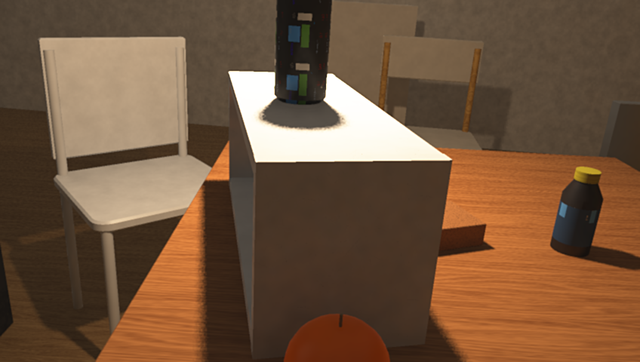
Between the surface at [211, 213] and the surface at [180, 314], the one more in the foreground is the surface at [180, 314].
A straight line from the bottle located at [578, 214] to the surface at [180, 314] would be 50.5 centimetres long.
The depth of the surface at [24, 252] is 203.0 centimetres.
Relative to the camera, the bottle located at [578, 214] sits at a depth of 68.0 centimetres.
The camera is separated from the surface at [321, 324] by 40.0 centimetres.
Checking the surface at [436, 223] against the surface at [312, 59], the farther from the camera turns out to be the surface at [312, 59].
